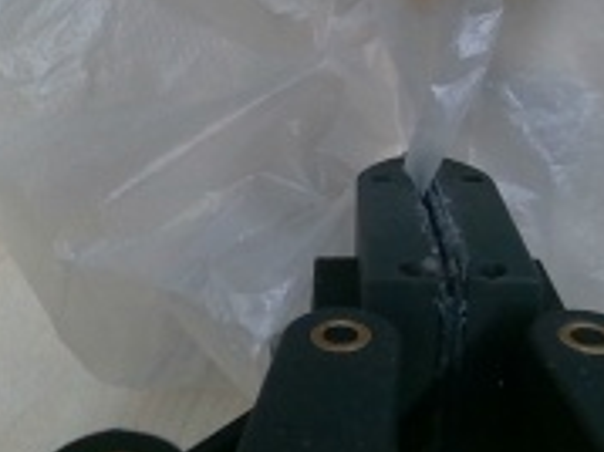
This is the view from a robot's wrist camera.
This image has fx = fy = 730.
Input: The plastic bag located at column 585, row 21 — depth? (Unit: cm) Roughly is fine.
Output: 13 centimeters.
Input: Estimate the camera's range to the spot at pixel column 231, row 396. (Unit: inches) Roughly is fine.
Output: 6 inches.
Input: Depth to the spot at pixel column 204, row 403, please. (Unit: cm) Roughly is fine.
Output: 15 centimeters.
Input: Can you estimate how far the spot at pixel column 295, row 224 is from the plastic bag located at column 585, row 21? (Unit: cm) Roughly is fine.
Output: 7 centimeters.
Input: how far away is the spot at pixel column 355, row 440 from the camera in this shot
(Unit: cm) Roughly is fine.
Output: 6 centimeters.
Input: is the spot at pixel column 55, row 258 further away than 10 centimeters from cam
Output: Yes.
